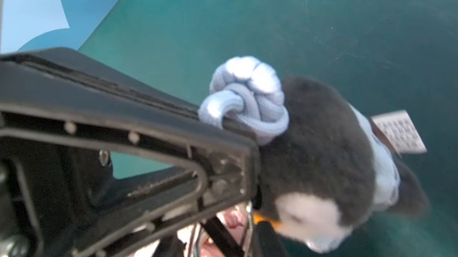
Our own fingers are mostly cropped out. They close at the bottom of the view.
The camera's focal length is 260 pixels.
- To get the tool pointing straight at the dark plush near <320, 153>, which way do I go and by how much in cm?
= right: 3.9, up: 2.9
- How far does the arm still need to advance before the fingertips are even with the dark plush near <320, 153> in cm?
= 1.3
